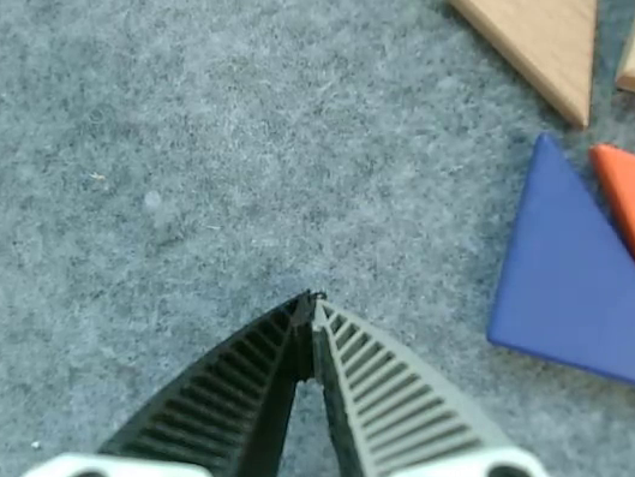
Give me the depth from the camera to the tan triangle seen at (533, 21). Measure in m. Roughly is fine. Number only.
0.12
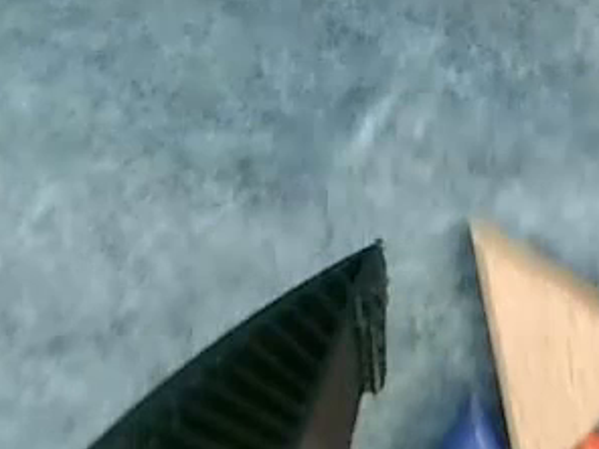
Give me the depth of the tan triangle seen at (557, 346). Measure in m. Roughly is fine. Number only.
0.13
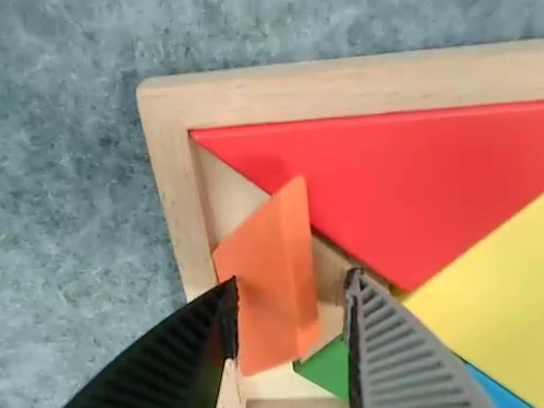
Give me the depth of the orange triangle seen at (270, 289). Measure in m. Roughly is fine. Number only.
0.12
